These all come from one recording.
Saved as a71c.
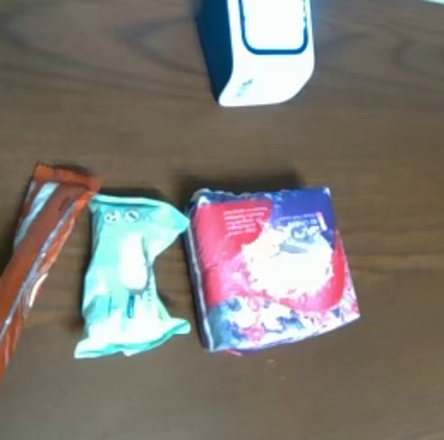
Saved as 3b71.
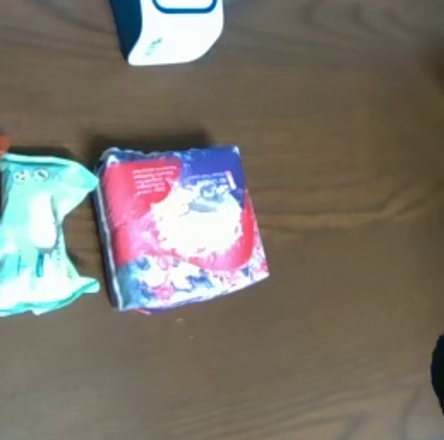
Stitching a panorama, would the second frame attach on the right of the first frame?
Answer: Yes.
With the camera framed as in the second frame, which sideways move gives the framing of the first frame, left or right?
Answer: Left.
